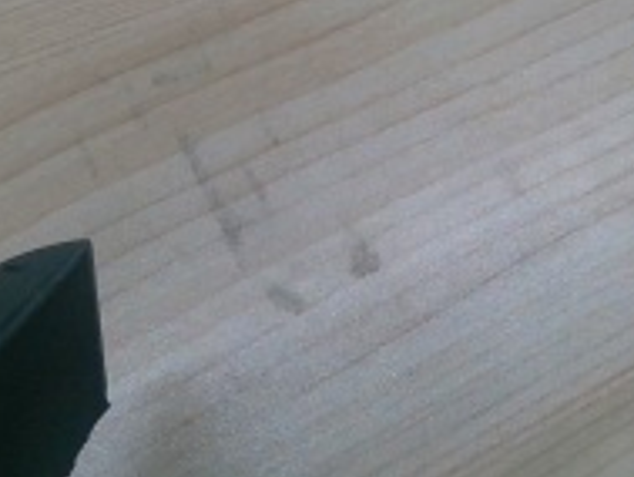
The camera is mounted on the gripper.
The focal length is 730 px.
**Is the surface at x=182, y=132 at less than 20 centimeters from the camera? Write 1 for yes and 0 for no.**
1

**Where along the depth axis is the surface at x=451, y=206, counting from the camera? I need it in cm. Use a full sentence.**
The surface at x=451, y=206 sits 14.8 centimeters from the camera.

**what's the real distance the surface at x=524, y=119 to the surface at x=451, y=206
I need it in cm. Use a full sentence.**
From the surface at x=524, y=119 to the surface at x=451, y=206 it is 2.7 centimeters.

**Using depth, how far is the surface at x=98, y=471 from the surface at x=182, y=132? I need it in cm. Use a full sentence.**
As the crow flies, the surface at x=98, y=471 to the surface at x=182, y=132 is 6.8 centimeters.

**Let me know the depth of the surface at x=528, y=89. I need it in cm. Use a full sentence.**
The distance from the camera to the surface at x=528, y=89 is 15.9 centimeters.

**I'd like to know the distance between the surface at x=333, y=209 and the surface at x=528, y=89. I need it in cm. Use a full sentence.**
In the real scene, the surface at x=333, y=209 and the surface at x=528, y=89 are separated by 5.2 centimeters, point to point.

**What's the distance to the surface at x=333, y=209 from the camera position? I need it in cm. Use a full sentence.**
The surface at x=333, y=209 lies at roughly 14.7 centimeters from the camera.

